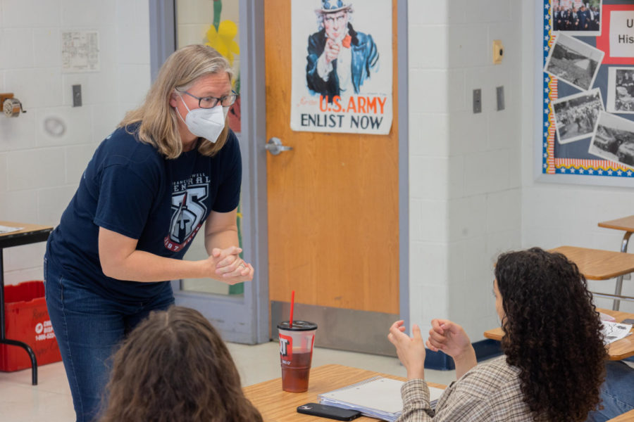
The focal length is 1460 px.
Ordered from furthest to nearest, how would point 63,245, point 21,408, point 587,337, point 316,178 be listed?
point 316,178
point 21,408
point 63,245
point 587,337

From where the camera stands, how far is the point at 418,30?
657cm

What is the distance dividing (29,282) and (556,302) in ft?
15.8

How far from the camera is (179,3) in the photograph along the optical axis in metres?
7.79

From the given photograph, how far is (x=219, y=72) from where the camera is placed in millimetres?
3626

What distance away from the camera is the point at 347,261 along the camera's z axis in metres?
7.18

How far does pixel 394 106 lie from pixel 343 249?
2.63 feet

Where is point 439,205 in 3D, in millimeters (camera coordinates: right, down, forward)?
(556, -27, 6658)

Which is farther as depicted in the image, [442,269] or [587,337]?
[442,269]

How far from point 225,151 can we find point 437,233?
2988 millimetres

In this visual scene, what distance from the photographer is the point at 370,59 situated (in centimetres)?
688

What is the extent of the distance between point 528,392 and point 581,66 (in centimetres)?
423

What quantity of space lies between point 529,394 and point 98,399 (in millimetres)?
1108

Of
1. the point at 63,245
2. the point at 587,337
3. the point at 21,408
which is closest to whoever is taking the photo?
the point at 587,337

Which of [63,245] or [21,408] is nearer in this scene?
[63,245]

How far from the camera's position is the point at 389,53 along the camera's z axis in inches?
267

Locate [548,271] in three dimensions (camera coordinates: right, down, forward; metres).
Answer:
(0.46, 0.12, 2.93)

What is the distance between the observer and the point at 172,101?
3.61m

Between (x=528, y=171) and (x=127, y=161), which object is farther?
(x=528, y=171)

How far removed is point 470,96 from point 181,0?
1.87 meters

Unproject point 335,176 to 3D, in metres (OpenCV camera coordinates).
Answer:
(0.09, -0.17, 7.12)

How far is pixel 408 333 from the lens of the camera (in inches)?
278

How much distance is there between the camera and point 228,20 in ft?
24.5
